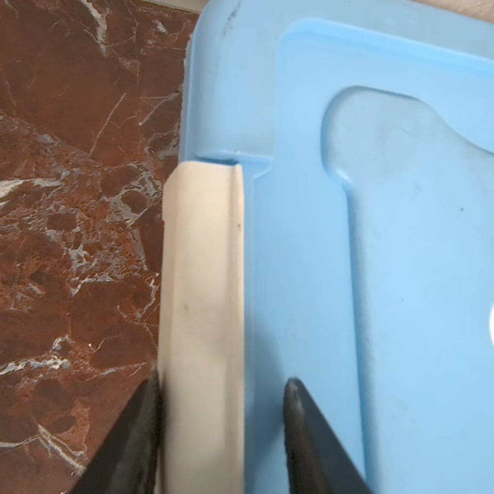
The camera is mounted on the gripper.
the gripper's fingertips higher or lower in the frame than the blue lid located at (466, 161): lower
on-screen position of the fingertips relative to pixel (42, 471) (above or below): above
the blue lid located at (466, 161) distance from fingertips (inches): 5
